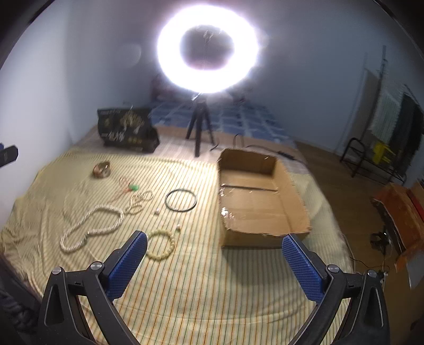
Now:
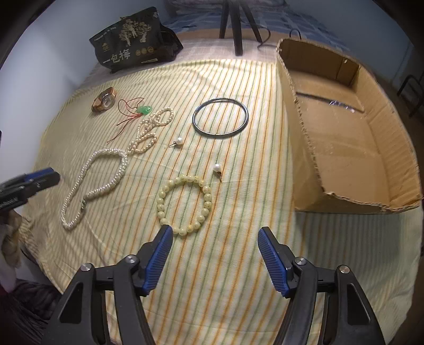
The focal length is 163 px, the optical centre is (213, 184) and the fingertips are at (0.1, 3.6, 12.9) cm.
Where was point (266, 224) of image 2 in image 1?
[205, 254]
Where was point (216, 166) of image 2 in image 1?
[178, 226]
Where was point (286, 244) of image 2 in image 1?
[217, 264]
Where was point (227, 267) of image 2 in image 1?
[184, 276]
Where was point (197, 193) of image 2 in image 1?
[167, 238]
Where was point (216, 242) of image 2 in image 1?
[178, 263]
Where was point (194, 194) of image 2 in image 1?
[165, 239]
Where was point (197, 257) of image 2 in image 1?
[167, 271]
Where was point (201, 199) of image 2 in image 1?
[169, 242]
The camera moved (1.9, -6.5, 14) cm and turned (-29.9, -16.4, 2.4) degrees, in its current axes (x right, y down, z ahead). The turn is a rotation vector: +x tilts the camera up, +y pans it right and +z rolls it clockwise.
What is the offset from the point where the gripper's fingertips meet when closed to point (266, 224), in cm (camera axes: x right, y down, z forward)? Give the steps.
Match in image 1: (205, 254)
Lens distortion: too large to triangulate
Depth by eye ≈ 14.5 cm
Right of the camera ≈ 5.1 cm
Down from the camera ≈ 3.8 cm
From the fingertips = (right, down, depth) − fingertips = (5.1, 3.8, 14.5) − (0.1, 3.6, 12.9) = (5.0, 0.2, 1.6) cm
Between the fingers? maybe
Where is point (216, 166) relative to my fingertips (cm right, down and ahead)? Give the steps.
Match in image 1: (178, 226)
Lens distortion: too large to triangulate
Depth by eye ≈ 16.4 cm
Right of the camera = (x − centre x) × depth ÷ focal length = (216 − 213) × 16.4 ÷ 163 = 0.3 cm
Down from the camera = (y − centre y) × depth ÷ focal length = (166 − 184) × 16.4 ÷ 163 = -1.8 cm
From the fingertips = (right, down, depth) − fingertips = (0.3, -1.8, 16.4) − (0.1, 3.6, 12.9) = (0.2, -5.4, 3.5) cm
Between the fingers? no
